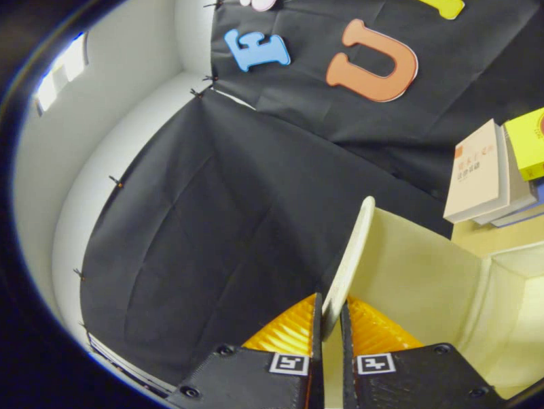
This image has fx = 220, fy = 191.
1. Which is at a greater distance from the camera, the surface at (347,88) or the surface at (312,214)? Answer in a sentence.
The farther one is the surface at (312,214).
2. distance camera the surface at (431,212)
Answer in a sentence.
That's 0.759 m.
3. Which is nearer in depth, the surface at (269,177) or the surface at (413,96)? Answer in a sentence.
The nearer one is the surface at (413,96).
